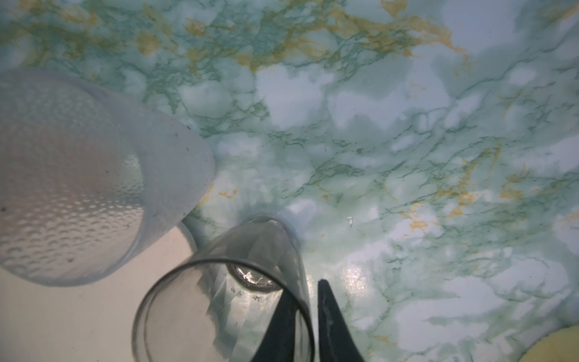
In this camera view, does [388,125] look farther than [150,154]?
Yes

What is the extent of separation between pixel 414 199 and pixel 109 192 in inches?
6.72

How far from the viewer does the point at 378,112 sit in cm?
14.4

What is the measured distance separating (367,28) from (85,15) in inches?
7.51

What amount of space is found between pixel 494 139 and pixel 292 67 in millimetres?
153

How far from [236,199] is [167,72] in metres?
0.10

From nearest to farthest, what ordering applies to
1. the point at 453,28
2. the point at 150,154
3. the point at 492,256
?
the point at 150,154 < the point at 453,28 < the point at 492,256

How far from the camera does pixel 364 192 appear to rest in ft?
0.50

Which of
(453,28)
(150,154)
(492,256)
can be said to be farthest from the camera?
(492,256)

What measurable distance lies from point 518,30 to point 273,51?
6.59 inches

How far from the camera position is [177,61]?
140 mm

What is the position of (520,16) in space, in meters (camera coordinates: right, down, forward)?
(0.145, -0.101, 0.136)

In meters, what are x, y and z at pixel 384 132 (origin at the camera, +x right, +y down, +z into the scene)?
(0.057, -0.029, 0.146)

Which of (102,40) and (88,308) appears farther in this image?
(88,308)

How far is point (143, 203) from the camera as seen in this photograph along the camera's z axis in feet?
0.24

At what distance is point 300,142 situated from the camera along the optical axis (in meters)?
0.15

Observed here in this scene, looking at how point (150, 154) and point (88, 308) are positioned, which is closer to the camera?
point (150, 154)

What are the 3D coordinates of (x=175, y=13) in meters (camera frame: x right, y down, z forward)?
(-0.088, -0.102, 0.136)

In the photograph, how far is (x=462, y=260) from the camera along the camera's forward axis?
0.16 m

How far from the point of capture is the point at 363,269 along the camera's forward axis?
0.16 m

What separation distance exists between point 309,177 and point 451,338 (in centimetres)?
17.2

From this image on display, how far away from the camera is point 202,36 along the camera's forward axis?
13.8 cm

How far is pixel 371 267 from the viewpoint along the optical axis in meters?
0.16
